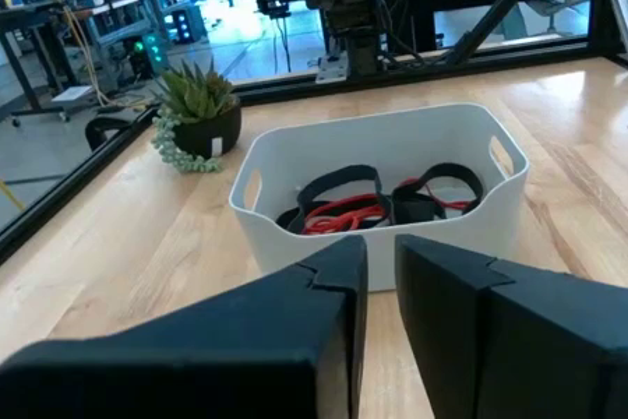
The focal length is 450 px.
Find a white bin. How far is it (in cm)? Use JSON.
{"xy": [408, 140], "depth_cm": 39.8}
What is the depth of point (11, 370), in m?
0.037
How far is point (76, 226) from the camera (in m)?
0.476
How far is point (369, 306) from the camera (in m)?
0.307
